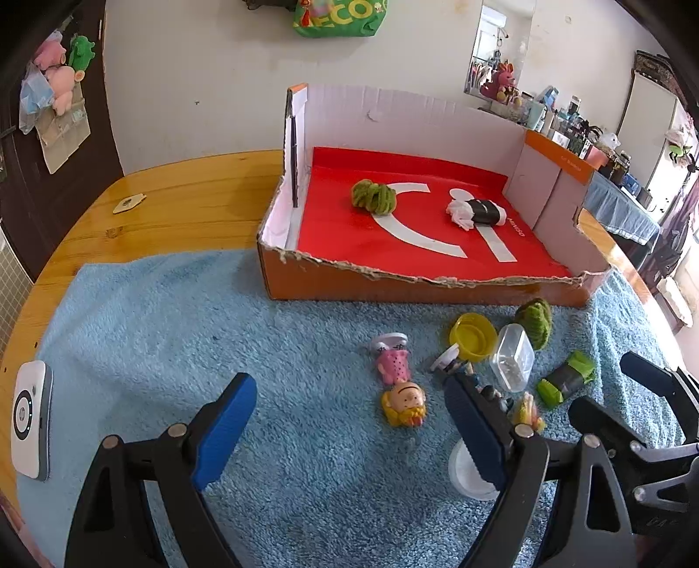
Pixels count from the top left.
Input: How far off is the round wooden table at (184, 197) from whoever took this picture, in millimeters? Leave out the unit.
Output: 254
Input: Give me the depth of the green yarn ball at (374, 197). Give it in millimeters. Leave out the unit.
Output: 219
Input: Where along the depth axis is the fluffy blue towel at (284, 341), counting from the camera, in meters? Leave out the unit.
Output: 0.148
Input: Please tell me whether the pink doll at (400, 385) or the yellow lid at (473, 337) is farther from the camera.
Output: yellow lid
